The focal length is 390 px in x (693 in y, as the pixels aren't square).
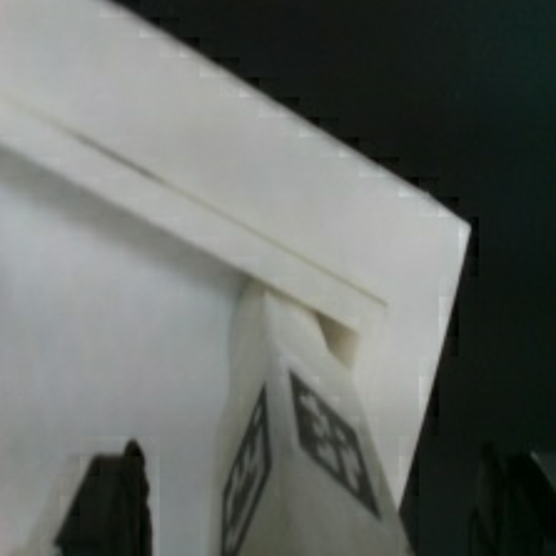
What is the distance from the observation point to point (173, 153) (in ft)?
0.345

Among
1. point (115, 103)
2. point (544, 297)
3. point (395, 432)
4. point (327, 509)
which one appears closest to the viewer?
point (327, 509)

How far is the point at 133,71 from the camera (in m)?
0.101

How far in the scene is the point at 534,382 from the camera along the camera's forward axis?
0.538ft

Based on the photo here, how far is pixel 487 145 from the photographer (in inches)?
5.67

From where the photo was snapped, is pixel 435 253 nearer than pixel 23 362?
Yes

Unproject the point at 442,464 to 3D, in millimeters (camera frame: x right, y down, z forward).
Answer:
(69, 44, 166)

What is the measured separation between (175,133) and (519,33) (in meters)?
0.121

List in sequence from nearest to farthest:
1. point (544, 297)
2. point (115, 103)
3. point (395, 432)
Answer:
point (115, 103) → point (395, 432) → point (544, 297)

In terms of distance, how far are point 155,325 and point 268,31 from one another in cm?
7.0

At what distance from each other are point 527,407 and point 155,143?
0.159 metres

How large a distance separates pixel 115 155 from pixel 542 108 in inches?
5.76

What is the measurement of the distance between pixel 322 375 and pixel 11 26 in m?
0.093

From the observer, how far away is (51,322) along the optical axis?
0.138m

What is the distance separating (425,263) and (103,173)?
0.092 m

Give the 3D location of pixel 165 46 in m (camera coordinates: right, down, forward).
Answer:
(-0.028, -0.033, 0.100)

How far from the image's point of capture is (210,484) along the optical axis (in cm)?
15.5

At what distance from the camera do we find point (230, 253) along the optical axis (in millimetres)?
112

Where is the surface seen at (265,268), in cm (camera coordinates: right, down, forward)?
(-0.4, -0.2, 11.4)

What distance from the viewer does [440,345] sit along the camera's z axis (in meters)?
0.124

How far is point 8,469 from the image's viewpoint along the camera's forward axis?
0.480 ft

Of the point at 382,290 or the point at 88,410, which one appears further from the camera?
the point at 88,410

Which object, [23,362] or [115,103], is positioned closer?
[115,103]
